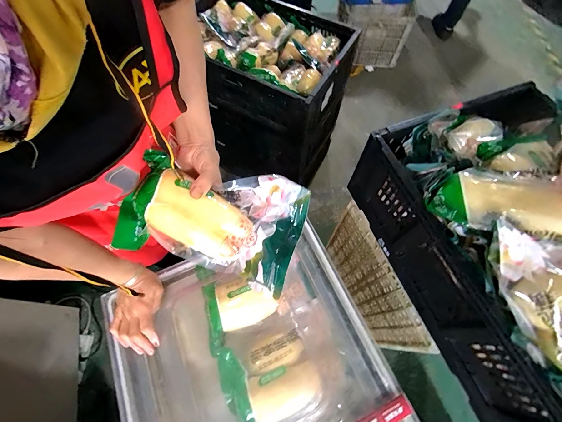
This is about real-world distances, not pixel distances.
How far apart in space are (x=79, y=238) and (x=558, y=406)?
2.251ft

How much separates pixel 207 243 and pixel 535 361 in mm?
464

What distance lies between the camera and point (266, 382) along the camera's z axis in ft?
1.482

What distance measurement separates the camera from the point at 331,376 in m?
0.459

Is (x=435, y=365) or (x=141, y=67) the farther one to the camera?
(x=435, y=365)

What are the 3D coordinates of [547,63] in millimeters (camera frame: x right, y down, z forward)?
(1818, -1003, 1801)

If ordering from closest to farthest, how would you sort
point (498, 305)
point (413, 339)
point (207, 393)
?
point (498, 305) < point (207, 393) < point (413, 339)

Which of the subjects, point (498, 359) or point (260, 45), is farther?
point (260, 45)

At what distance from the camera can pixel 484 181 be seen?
16.09 inches

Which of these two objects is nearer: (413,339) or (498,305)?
(498,305)

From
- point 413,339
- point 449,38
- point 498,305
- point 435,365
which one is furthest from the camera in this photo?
point 449,38

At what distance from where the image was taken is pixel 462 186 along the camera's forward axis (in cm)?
41.2

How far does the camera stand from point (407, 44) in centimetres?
179.0

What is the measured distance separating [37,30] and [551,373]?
1.960ft

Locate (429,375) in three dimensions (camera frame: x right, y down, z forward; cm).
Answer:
(57.7, 63.7, 102.3)

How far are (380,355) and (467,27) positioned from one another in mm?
2434

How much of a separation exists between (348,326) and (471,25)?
248.0cm

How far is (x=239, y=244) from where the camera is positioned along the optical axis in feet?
1.196

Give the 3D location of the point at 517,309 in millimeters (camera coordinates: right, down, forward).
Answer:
(318, 133, 356)

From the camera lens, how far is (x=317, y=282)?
0.561 m

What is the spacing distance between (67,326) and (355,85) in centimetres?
186.4

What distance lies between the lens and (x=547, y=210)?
342mm

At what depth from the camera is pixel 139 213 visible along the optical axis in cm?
36.3
